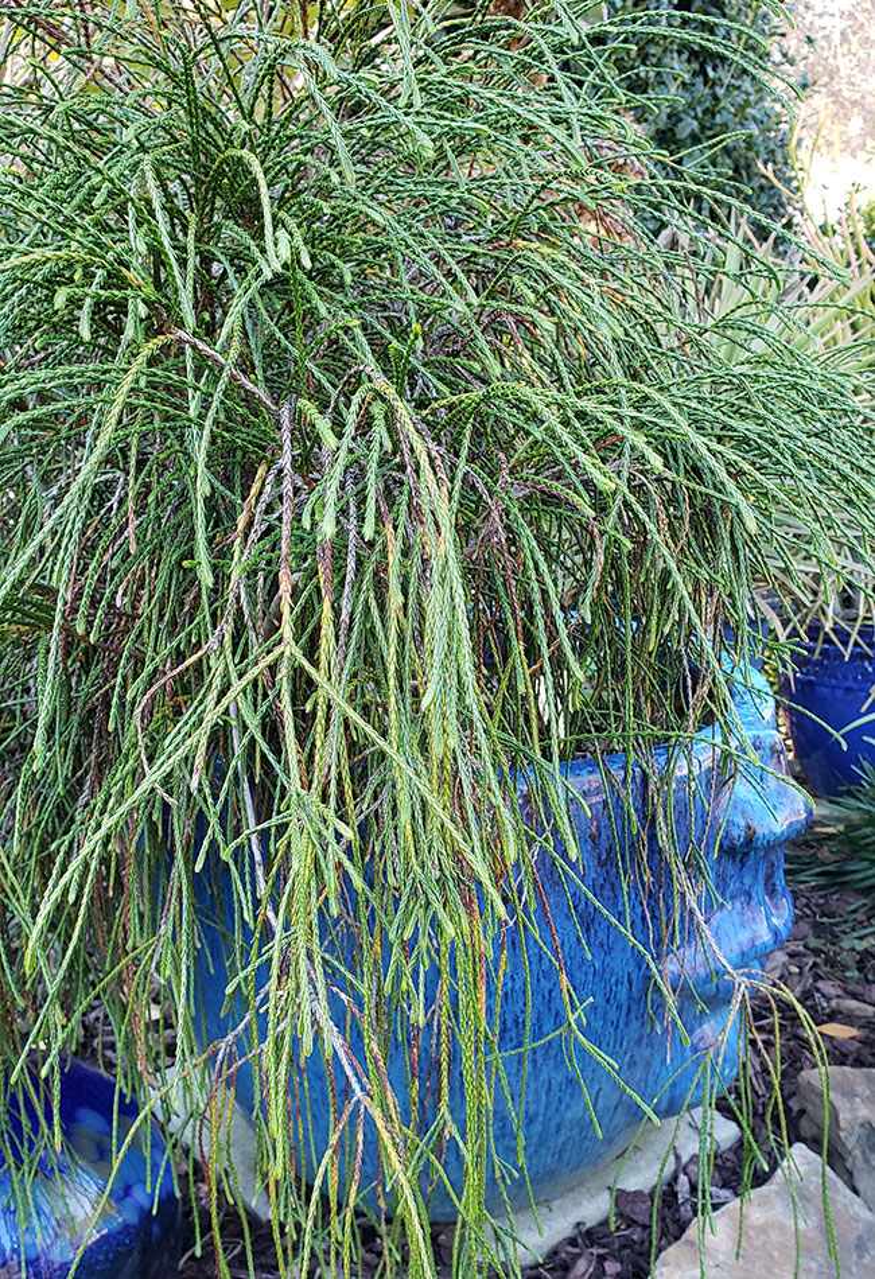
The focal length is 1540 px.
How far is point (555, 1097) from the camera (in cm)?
95.5
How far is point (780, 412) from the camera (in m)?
0.868
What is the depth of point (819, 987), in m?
1.404
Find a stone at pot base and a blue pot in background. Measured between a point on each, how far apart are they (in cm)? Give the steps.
Stone at pot base: pixel (613, 1171), depth ≈ 110.3 cm
Blue pot in background: pixel (595, 975), depth ≈ 94.1 cm
Difference in the image plane ≈ 17.9 cm
Depth difference = 110.3 - 94.1 = 16.2 cm
Straight-line distance = sqrt(difference in the image plane^2 + depth difference^2) = sqrt(17.9^2 + 16.2^2) = 24.1 cm
